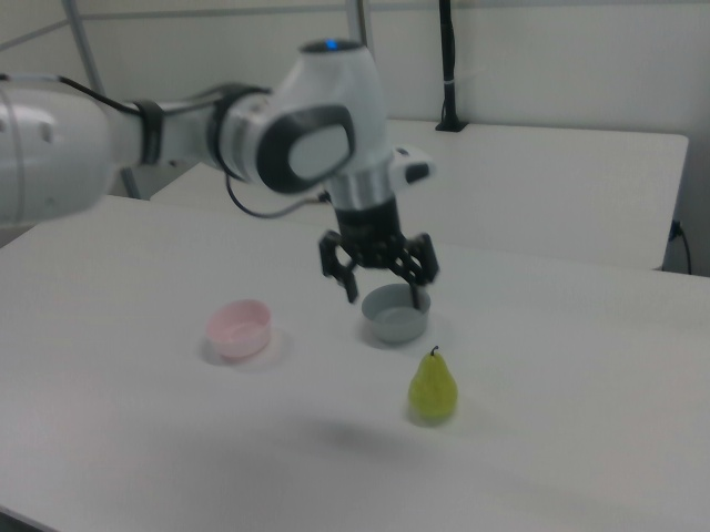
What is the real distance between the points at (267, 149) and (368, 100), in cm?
12.6
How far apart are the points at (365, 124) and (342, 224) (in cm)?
13.3
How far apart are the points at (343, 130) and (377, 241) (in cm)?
16.1
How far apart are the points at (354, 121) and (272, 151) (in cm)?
10.2
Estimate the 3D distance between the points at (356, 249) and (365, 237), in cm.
5.3
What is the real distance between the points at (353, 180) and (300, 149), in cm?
10.0
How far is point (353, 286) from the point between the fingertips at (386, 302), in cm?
4.9
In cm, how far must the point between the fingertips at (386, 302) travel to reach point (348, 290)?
5.2
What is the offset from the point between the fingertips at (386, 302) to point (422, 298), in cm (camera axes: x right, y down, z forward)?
4.3, -0.6, -3.6
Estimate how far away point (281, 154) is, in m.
0.642
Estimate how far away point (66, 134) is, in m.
0.512
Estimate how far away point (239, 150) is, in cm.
66.4
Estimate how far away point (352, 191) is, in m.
0.740
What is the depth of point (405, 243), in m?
0.807
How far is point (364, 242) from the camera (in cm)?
78.6
